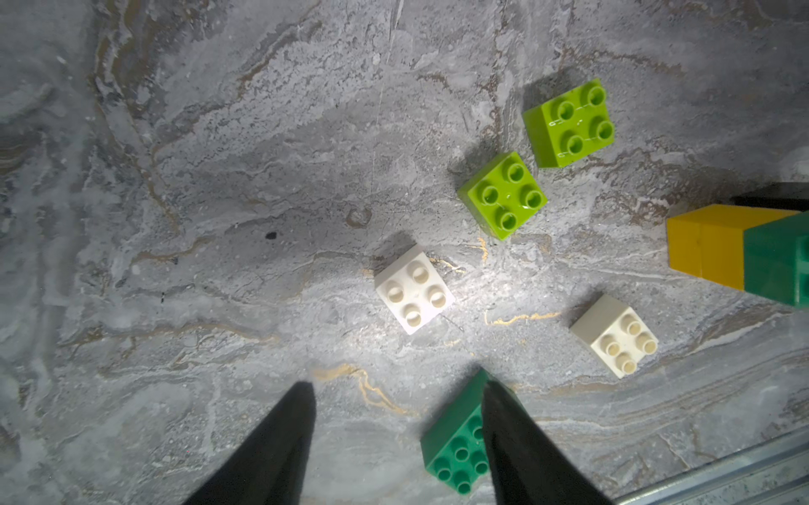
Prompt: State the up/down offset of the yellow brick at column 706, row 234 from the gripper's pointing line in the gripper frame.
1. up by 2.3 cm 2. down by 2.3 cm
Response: 1. up by 2.3 cm

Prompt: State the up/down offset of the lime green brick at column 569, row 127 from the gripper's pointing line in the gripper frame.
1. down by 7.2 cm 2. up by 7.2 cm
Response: 2. up by 7.2 cm

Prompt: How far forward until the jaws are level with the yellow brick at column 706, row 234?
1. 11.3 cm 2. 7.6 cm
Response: 2. 7.6 cm

